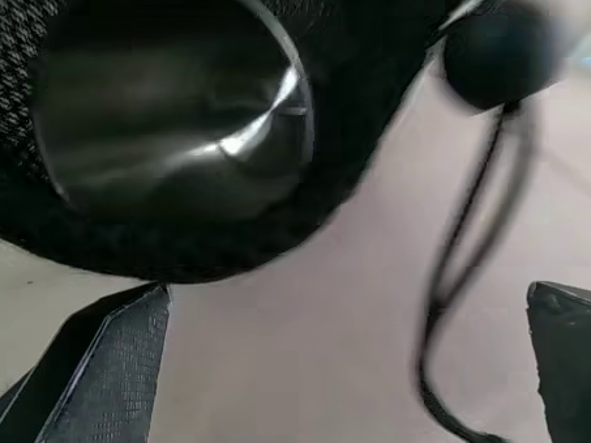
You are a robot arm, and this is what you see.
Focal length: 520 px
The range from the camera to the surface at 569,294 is 85 millimetres.
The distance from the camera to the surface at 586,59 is 281 millimetres.
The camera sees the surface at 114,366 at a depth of 74 millimetres.
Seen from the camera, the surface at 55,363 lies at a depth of 66 millimetres.
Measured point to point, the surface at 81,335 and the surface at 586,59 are 300 millimetres apart.
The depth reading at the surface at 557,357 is 86 millimetres.
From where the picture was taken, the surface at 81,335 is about 71 millimetres away.
